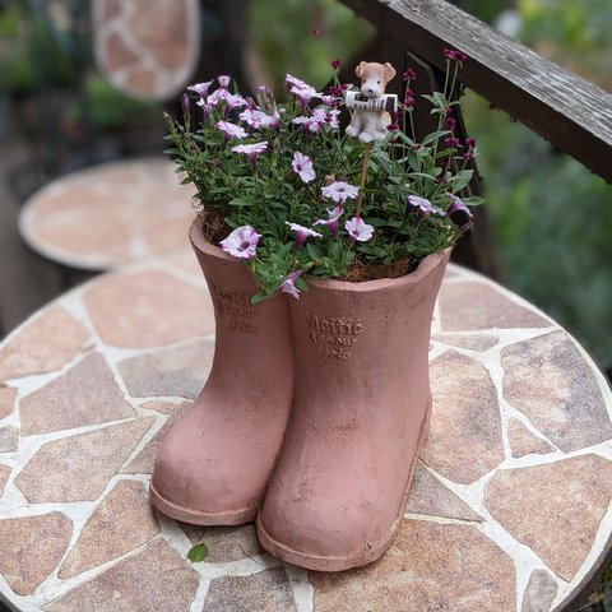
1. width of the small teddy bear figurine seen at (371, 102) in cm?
I'd estimate 3.4 cm.
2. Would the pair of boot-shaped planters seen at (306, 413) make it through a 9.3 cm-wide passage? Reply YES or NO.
NO
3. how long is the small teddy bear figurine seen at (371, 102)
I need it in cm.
Estimated 5.6 cm.
